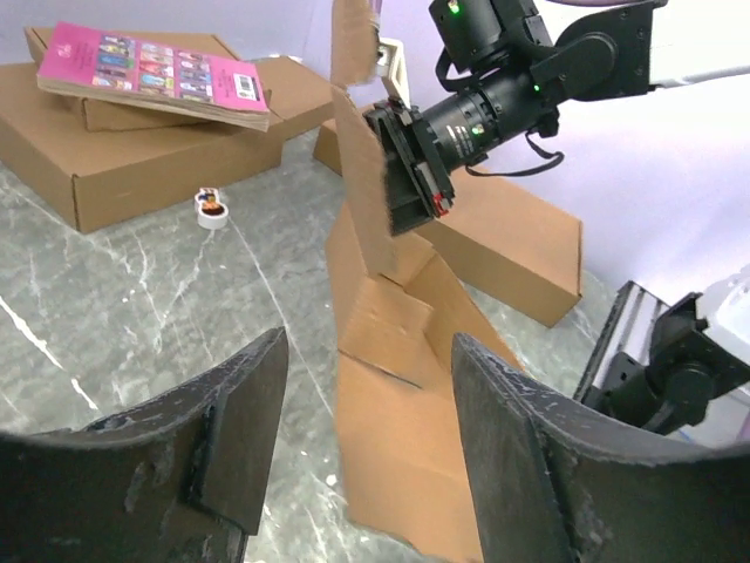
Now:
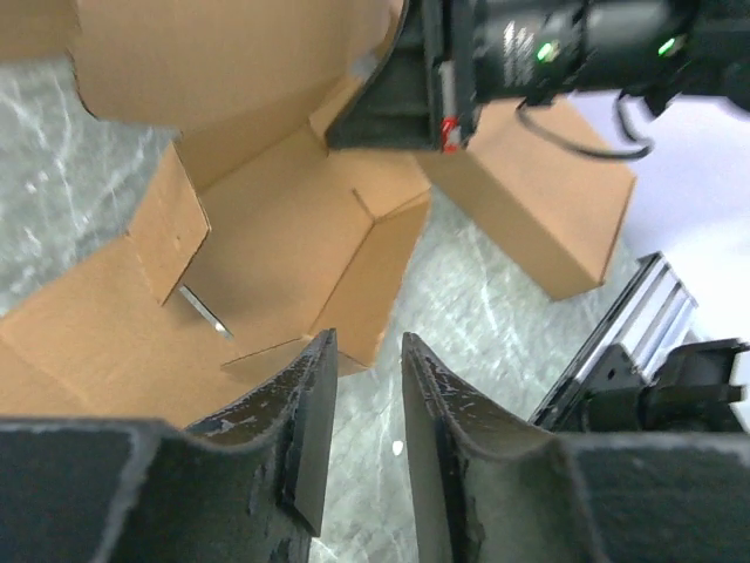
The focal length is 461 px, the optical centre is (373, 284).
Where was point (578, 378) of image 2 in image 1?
[595, 385]
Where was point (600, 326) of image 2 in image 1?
[600, 343]
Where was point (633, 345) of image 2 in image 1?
[635, 352]
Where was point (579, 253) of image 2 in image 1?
[553, 277]
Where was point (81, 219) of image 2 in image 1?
[162, 315]
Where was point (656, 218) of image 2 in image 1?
[615, 253]
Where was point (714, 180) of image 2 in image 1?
[643, 208]
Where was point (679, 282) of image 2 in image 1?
[658, 299]
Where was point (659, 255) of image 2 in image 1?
[632, 283]
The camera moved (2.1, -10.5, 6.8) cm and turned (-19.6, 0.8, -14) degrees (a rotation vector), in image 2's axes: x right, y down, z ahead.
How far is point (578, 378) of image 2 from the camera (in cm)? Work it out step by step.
Same point in image 1: (595, 385)
Lens distortion: small
Without the rotation = (595, 385) rotated by (19.6, -0.8, 14) degrees = (569, 275)
Disparity in y = 275 − 378 = -103 px
Pixels from centre = 275 − 284 = -9 px
Depth = (focal length × move down − pixels from centre × move ahead) ÷ disparity = (461 × (-10.5) − (-9) × 6.8) ÷ (-103) = (-4840.5 − (-61.2)) ÷ (-103) = -4779.3 ÷ (-103) = 46.4 cm
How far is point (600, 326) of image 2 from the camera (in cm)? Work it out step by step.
Same point in image 1: (600, 343)
Lens distortion: small
Without the rotation = (600, 343) rotated by (19.6, -0.8, 14) degrees = (589, 238)
Disparity in y = 238 − 326 = -88 px
Pixels from centre = 238 − 284 = -46 px
Depth = (focal length × move down − pixels from centre × move ahead) ÷ disparity = (461 × (-10.5) − (-46) × 6.8) ÷ (-88) = (-4840.5 − (-312.8)) ÷ (-88) = -4527.7 ÷ (-88) = 51.5 cm
